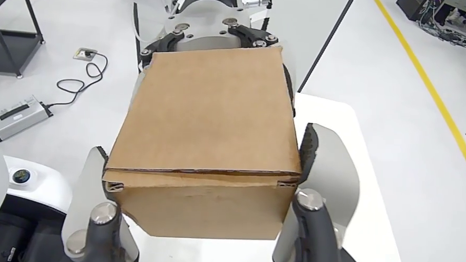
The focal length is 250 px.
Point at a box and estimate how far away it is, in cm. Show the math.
Location: (204, 157)
Edges: (115, 143), (297, 143)
Size in the image = 297 - 115 = 182 px
True size ≈ 7.6 cm
Distance from the camera = focal length × true size / size in the image = 250 × 7.6 / 182 = 10.4 cm
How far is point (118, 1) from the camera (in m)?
1.95
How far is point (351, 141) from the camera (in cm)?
66.6
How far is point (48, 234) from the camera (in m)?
0.82
